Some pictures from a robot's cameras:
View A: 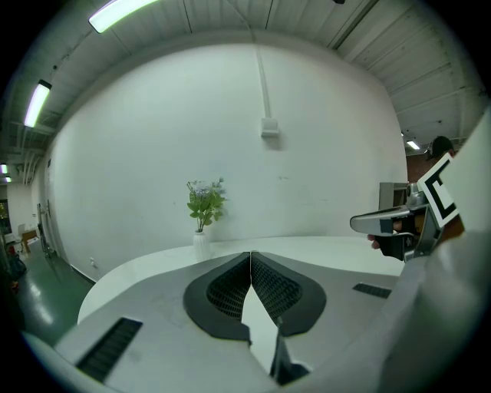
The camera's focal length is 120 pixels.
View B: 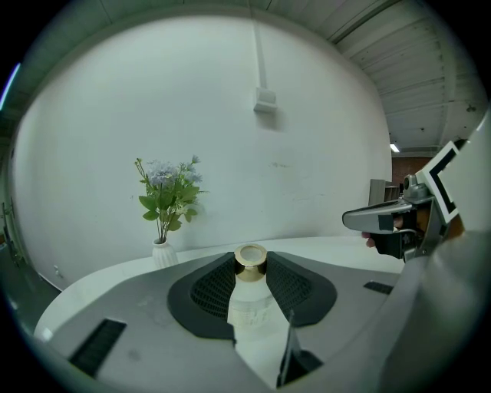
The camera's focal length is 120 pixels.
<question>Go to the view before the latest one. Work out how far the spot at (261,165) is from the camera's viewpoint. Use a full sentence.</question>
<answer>Measured from the camera, the spot at (261,165) is 55.8 centimetres away.</answer>
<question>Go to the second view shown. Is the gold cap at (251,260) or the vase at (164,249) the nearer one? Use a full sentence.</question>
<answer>Out of the gold cap at (251,260) and the vase at (164,249), closest to the camera is the gold cap.</answer>
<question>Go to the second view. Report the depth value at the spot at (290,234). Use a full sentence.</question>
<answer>Judging by eye, the spot at (290,234) is 49.9 centimetres from the camera.</answer>
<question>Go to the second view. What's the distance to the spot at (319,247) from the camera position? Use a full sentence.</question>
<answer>The depth of the spot at (319,247) is 38.1 centimetres.</answer>
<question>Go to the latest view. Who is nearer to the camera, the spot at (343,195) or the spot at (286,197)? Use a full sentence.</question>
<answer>Measured from the camera, the closer of the spot at (343,195) and the spot at (286,197) is the spot at (286,197).</answer>
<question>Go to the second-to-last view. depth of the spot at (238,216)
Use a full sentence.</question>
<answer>The scene depth at the spot at (238,216) is 56.5 centimetres.</answer>
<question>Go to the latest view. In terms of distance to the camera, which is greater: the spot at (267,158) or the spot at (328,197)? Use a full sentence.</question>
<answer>Ranking the spot at (267,158) and the spot at (328,197) by depth, the farther comes out as the spot at (328,197).</answer>
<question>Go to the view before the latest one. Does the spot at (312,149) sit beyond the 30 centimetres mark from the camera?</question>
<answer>Yes</answer>
